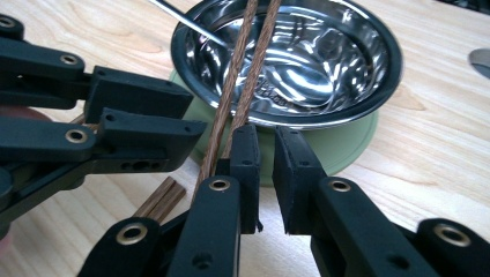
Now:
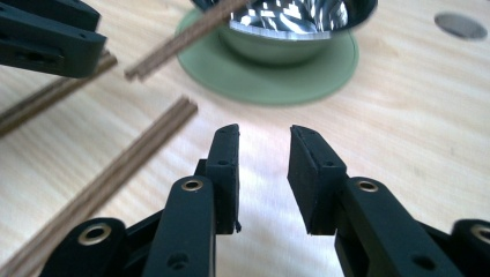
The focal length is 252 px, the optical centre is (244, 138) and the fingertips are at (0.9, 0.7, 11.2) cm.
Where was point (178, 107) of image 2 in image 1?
[167, 187]
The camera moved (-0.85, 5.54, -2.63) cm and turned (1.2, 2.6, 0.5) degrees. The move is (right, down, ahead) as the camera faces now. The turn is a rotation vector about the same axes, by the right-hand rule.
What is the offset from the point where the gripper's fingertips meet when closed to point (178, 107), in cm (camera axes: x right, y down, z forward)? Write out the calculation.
Match in image 1: (167, 187)
Lens distortion: small
Corrected for the turn = (167, 187) rotated by (-1.2, -2.6, -0.5) degrees = (154, 194)
Disparity in y = 194 - 107 = 87 px
Pixels from centre = 194 - 138 = 56 px
Depth = (focal length * move down - pixels from centre * move ahead) / disparity = (252 * 5.54 - 56 * (-2.63)) / 87 = (1396.08 - (-147.28)) / 87 = 1543.36 / 87 = 17.7 cm
Right of the camera = (x - centre x) * depth / focal length = (178 - 244) * 17.7 / 252 = -4.6 cm
Down from the camera = (y - centre y) * depth / focal length = (107 - 138) * 17.7 / 252 = -2.2 cm
Offset = (right, down, depth) - fingertips = (-4.6, -2.2, 17.7) - (0.9, 0.7, 11.2) = (-5.5, -2.9, 6.5) cm
If I closed now, would that point be between the fingertips? no
